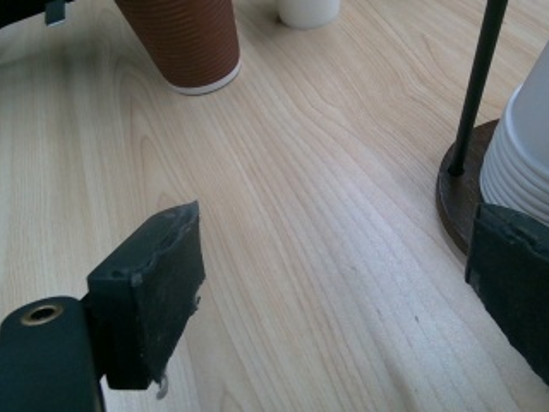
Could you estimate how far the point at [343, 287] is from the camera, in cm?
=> 18.6
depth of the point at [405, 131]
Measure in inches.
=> 9.1
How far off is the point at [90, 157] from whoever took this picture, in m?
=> 0.279
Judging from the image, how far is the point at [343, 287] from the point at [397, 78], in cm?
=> 16.1
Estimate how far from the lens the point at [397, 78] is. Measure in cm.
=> 26.1
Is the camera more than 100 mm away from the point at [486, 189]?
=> yes
